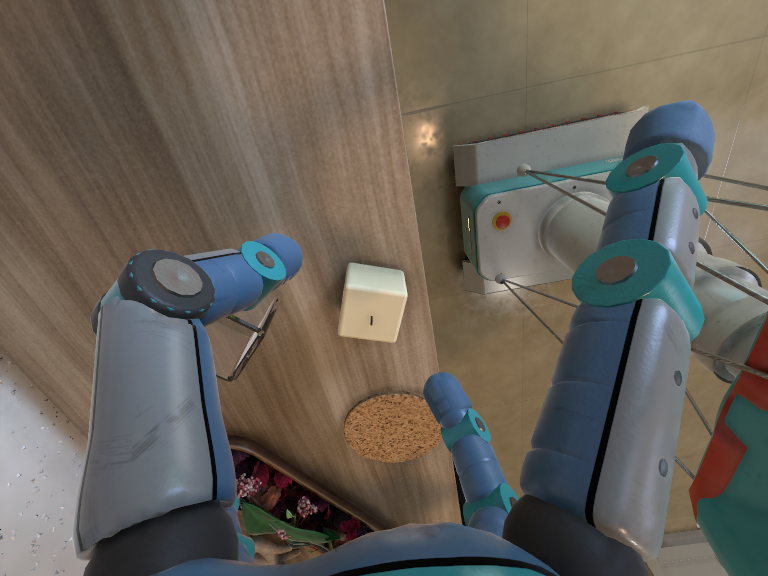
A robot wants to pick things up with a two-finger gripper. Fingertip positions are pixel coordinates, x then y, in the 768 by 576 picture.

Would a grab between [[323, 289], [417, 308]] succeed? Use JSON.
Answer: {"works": true}

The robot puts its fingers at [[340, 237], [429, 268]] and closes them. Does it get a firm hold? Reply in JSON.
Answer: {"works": false, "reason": "slips"}

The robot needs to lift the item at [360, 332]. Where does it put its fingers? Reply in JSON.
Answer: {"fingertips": [[327, 292], [414, 304]]}

